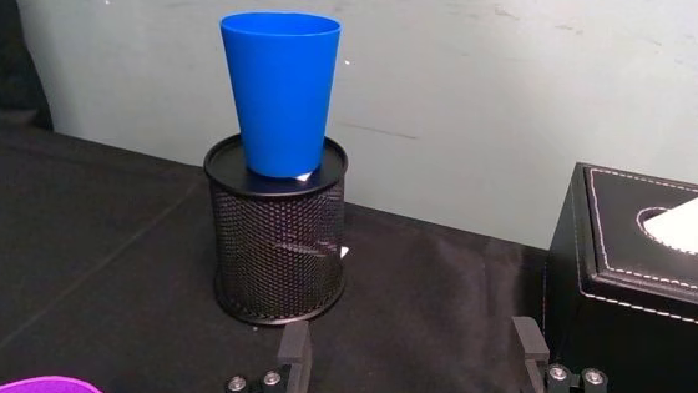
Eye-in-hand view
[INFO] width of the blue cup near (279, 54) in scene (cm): 4.9
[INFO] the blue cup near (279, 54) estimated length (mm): 95
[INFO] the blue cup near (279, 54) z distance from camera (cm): 23.5
